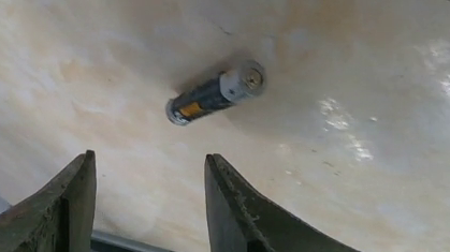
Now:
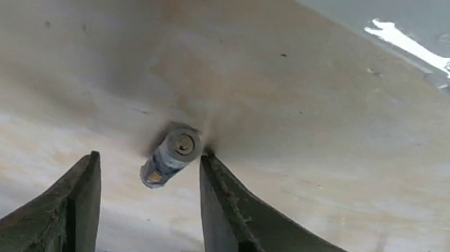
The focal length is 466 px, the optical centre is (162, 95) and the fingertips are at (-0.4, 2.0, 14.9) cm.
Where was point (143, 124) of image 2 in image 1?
[210, 48]
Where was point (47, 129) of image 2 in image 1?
[86, 30]
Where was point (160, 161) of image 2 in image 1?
[215, 90]
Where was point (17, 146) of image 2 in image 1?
[29, 43]
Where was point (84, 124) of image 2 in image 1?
[139, 33]
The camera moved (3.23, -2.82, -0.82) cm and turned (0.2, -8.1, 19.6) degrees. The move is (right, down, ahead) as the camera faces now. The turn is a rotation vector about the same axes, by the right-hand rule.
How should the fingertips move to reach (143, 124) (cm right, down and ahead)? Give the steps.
Same point in image 1: (210, 48)
Lens distortion: small
Corrected for the turn = (210, 48) rotated by (-0.2, 8.1, -19.6) degrees = (258, 24)
Parallax in x = 258 - 143 = 115 px
Pixels from centre = 258 - 162 = 96 px
Depth = (focal length × move right - pixels from centre × move ahead) / parallax = (466 × 3.23 - 96 × (-0.82)) / 115 = (1505.18 - (-78.72)) / 115 = 1583.9 / 115 = 13.8 cm
Right of the camera = (x - centre x) × depth / focal length = (143 - 162) × 13.8 / 466 = -0.6 cm
Down from the camera = (y - centre y) × depth / focal length = (124 - 95) × 13.8 / 466 = 0.9 cm
From the fingertips = (right, down, depth) - fingertips = (-0.6, 0.9, 13.8) - (-0.4, 2.0, 14.9) = (-0.2, -1.1, -1.1) cm
Would the fingertips close on that exact spot? maybe
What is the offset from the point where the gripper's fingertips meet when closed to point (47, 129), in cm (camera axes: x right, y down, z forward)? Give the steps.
Same point in image 1: (86, 30)
Lens distortion: small
Corrected for the turn = (86, 30) rotated by (-0.2, 8.1, -19.6) degrees = (135, 50)
Parallax in x = 135 - 47 = 88 px
Pixels from centre = 135 - 162 = -27 px
Depth = (focal length × move right - pixels from centre × move ahead) / parallax = (466 × 3.23 - (-27) × (-0.82)) / 88 = (1505.18 - 22.14) / 88 = 1483.04 / 88 = 16.9 cm
Right of the camera = (x - centre x) × depth / focal length = (47 - 162) × 16.9 / 466 = -4.2 cm
Down from the camera = (y - centre y) × depth / focal length = (129 - 95) × 16.9 / 466 = 1.2 cm
From the fingertips = (right, down, depth) - fingertips = (-4.2, 1.2, 16.9) - (-0.4, 2.0, 14.9) = (-3.8, -0.8, 2.0) cm
Would the fingertips close on that exact spot? no
